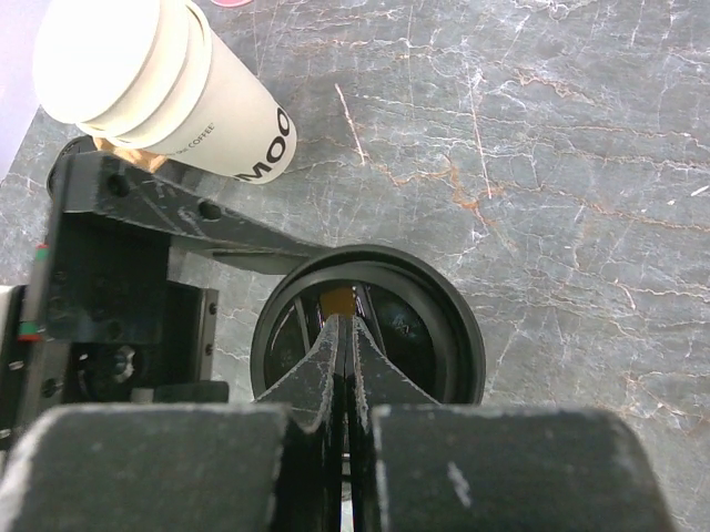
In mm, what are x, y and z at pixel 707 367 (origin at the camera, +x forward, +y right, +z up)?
(208, 172, -49)

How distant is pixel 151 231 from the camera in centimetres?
15.0

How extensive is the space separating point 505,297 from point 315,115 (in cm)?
18.9

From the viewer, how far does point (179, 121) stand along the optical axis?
0.223 metres

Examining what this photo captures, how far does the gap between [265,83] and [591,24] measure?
0.757 ft

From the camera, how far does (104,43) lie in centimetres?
20.3

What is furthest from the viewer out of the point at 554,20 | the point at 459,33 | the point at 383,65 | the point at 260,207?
the point at 260,207

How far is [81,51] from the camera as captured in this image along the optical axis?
210 millimetres

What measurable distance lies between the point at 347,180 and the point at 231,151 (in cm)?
8.0

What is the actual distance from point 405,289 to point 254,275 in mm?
194

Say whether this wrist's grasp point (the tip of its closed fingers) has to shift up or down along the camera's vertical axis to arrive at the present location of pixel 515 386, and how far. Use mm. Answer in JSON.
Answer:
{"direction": "down", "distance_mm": 46}

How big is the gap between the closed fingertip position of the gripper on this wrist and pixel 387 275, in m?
0.024

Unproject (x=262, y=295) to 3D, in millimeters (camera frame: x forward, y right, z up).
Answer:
(319, -67, -21)

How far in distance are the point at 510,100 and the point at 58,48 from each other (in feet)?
0.825

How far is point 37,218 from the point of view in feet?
1.476

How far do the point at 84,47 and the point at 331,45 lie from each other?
0.570 feet

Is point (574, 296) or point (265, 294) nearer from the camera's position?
point (574, 296)

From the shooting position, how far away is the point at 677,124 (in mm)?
227

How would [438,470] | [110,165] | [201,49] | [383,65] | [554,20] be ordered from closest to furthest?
[438,470], [110,165], [201,49], [554,20], [383,65]

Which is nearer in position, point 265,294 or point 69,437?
point 69,437

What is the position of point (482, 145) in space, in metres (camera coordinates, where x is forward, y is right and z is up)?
(0.268, 0.080, 0.075)

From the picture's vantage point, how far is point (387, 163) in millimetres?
293

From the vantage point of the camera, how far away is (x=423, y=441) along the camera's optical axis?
0.033 metres

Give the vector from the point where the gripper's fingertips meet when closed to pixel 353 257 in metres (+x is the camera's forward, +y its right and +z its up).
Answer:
(0.015, 0.002, 0.024)

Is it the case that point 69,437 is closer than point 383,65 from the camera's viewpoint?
Yes

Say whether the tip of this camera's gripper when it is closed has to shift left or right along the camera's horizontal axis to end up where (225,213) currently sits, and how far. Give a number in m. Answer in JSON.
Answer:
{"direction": "left", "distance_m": 0.047}

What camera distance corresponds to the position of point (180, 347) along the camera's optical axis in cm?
20.7
